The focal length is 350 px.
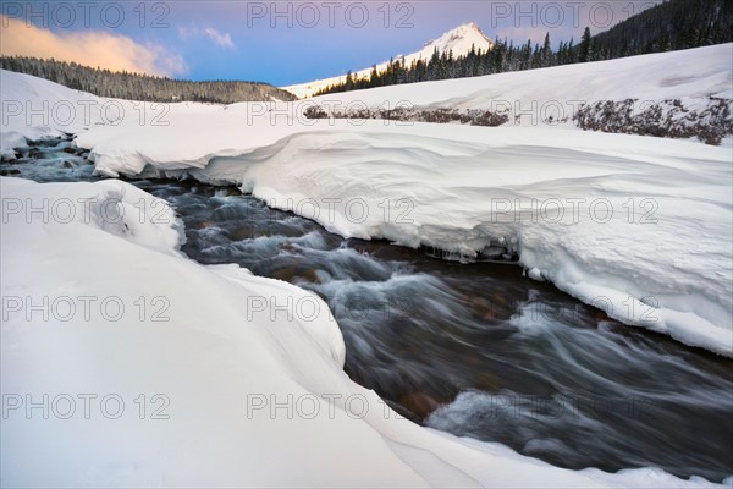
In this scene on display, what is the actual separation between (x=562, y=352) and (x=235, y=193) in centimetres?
866

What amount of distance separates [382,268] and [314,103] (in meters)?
21.4

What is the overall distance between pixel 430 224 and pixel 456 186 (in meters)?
0.79

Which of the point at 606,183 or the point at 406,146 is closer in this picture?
the point at 606,183

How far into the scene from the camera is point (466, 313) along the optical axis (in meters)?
4.79

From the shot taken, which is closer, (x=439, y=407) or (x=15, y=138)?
(x=439, y=407)

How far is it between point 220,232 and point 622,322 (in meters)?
6.94

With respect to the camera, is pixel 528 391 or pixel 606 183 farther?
pixel 606 183

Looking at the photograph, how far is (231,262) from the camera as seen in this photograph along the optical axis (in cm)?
594

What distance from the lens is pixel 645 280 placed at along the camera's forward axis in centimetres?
430

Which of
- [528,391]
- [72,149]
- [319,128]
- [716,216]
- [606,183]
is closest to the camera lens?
[528,391]

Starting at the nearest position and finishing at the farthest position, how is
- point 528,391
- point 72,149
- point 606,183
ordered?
point 528,391 → point 606,183 → point 72,149

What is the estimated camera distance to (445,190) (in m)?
6.14

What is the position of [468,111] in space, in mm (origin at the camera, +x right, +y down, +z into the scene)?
(4417, -5739, 14992)

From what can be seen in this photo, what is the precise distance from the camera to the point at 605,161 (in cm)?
529

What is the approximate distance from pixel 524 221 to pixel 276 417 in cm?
503

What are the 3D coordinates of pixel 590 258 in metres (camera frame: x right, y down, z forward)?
(3.04, 0.19, 4.70)

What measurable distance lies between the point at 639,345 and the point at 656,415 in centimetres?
103

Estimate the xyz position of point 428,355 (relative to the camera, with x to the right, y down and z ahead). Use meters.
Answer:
(0.70, 1.25, 3.93)

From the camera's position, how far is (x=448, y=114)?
15383 millimetres

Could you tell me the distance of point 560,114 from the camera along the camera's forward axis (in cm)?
1212

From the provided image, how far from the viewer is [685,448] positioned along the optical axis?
2967 millimetres

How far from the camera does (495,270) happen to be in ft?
19.1
